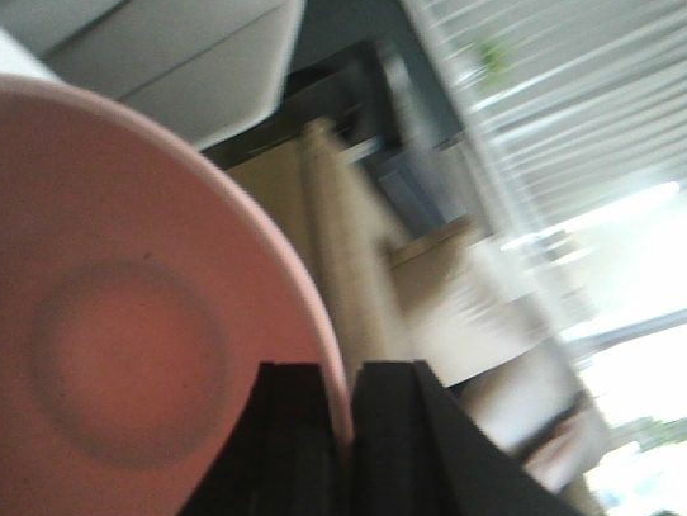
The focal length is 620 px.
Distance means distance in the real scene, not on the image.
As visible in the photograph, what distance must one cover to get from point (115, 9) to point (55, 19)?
92 millimetres

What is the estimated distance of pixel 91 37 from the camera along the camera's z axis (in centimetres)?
99.4

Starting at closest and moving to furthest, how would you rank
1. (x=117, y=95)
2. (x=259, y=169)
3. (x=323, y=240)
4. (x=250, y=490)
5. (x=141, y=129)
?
(x=250, y=490) → (x=141, y=129) → (x=117, y=95) → (x=323, y=240) → (x=259, y=169)

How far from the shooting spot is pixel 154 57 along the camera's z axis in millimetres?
1020

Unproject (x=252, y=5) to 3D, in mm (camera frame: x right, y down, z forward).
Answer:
(-148, -411, 1007)

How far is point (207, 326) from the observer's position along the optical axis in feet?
0.526

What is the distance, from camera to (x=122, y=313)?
16.4 centimetres

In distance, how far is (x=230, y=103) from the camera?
1036 millimetres

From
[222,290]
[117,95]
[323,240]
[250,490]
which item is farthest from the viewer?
[323,240]

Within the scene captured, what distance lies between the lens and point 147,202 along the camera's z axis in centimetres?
14.2

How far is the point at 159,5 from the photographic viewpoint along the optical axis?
0.984 meters

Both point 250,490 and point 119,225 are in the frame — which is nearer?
point 250,490

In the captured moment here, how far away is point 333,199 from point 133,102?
0.567 m

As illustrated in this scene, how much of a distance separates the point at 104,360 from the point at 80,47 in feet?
3.210

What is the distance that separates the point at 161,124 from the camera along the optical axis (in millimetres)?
1050

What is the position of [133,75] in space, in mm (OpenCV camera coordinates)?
(-349, -304, 1029)

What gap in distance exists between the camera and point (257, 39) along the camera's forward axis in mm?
1020

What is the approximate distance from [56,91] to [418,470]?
0.091 metres

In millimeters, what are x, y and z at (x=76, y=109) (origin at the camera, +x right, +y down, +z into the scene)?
(-51, -28, 119)

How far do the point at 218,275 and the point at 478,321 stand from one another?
1544 millimetres

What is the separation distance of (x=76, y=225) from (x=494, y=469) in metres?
0.117

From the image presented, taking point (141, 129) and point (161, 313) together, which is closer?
point (141, 129)
